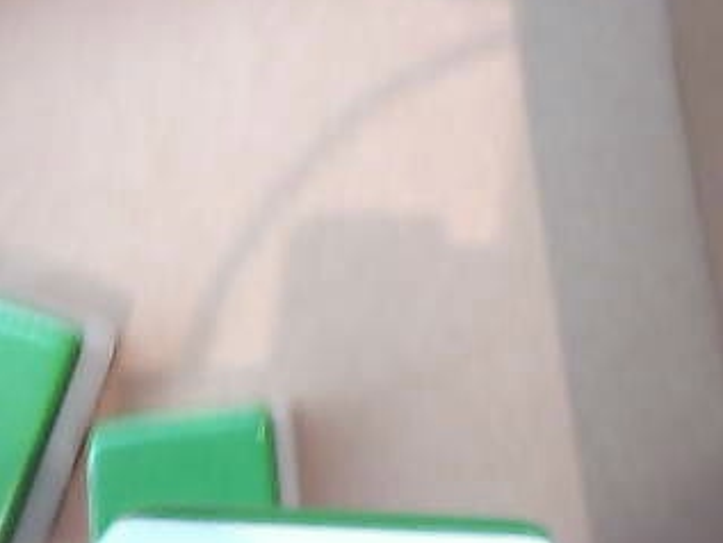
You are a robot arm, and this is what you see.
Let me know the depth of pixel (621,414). 0.190m
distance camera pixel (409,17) 0.201m
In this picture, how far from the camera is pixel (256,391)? 0.200m
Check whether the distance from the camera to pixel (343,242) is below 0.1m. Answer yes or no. no
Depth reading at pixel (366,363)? 0.197m
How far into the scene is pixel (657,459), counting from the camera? 0.188m
